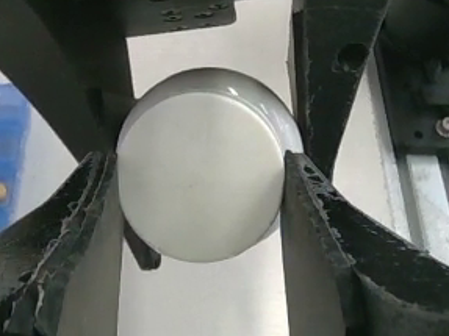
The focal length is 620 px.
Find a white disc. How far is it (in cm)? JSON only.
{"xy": [204, 139], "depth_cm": 13.7}
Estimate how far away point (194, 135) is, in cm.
13.8
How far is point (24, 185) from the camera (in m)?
0.37
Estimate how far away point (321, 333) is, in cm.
8.9
